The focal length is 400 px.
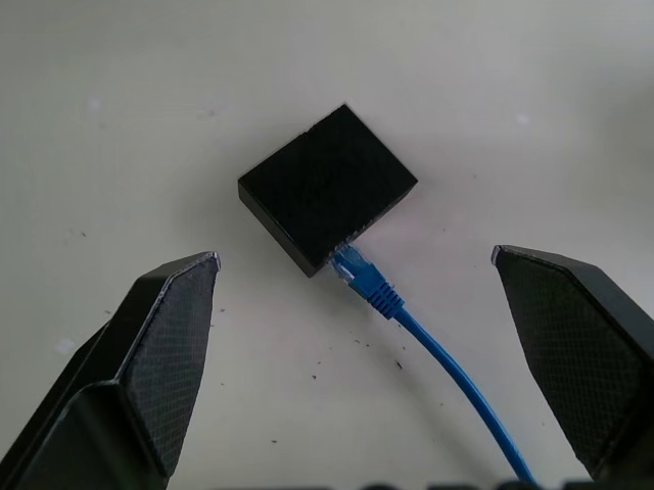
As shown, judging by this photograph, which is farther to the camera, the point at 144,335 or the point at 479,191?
the point at 479,191

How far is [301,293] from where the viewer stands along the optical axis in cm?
14.8

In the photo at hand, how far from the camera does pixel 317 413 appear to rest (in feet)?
0.449

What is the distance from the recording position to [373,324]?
0.147 metres

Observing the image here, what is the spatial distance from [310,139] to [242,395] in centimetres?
9.8

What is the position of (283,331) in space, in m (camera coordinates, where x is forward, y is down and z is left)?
(0.143, 0.031, 0.013)

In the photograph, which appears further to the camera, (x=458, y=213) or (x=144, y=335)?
(x=458, y=213)

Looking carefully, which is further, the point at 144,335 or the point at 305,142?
the point at 305,142

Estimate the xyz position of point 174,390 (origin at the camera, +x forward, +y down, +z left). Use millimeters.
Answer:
(72, 26, 27)

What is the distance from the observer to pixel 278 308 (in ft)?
0.474

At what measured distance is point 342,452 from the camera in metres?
0.135

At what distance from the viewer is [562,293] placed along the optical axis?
0.245 feet

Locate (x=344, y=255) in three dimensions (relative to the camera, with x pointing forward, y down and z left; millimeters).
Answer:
(152, 4, -9)

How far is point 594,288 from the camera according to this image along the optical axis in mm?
69

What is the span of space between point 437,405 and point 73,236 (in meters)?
0.144

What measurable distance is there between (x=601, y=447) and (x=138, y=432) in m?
0.075

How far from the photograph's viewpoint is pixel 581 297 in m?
0.069

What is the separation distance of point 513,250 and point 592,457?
0.044 metres

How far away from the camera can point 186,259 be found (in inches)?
3.58

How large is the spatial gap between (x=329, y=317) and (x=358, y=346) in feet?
0.047
